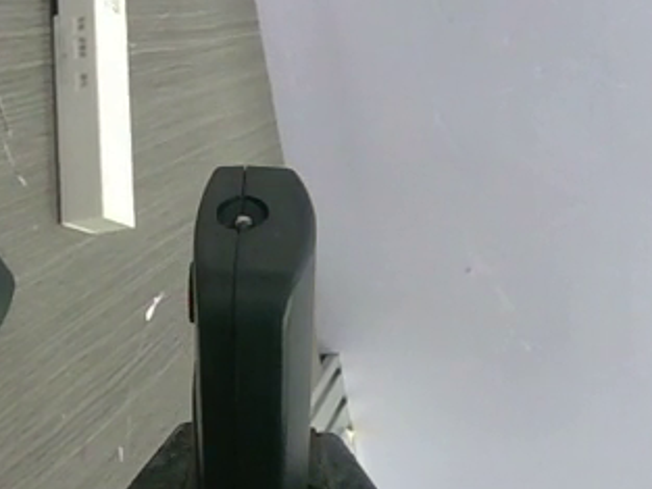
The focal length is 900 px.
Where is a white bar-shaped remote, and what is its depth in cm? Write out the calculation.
Position in the image: (92, 71)
Edge pixels: (54, 69), (127, 66)
Span in pixels = sqrt((127 - 54)^2 + (69 - 66)^2) = 73 px
Real span: about 3.4 cm
Depth = focal length * real span / span in pixels = 900 * 3.4 / 73 = 41.9 cm
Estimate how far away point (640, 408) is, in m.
0.759
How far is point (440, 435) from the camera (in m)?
0.816
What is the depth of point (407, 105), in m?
0.724
